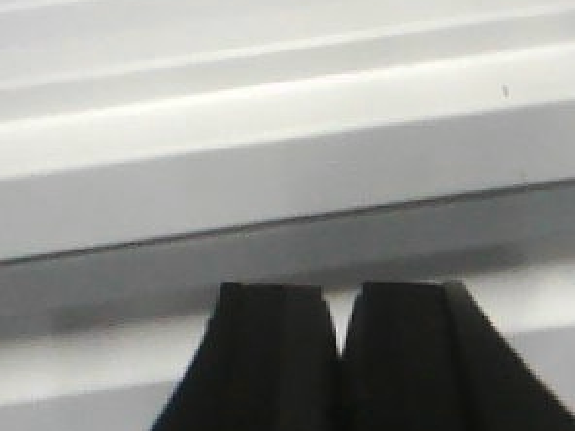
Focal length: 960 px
The distance from the camera to pixel x=558, y=121 comes out to 0.202 meters.
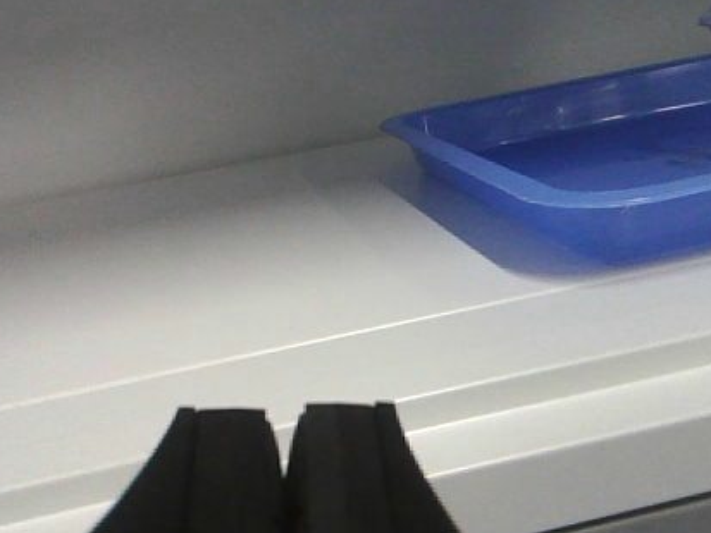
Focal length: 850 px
The distance from the camera to pixel x=448, y=234 comes out to 0.382 meters.
